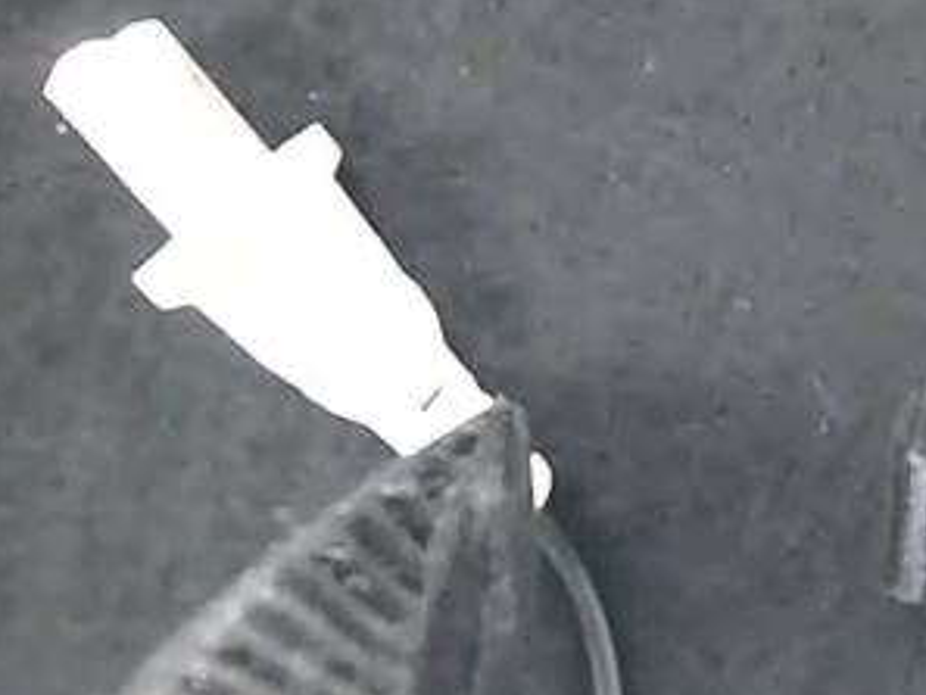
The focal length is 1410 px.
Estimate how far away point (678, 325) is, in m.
0.131
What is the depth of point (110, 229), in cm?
12.7
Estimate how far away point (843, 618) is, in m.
0.133
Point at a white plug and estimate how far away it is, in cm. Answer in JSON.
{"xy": [275, 254], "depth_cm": 12.3}
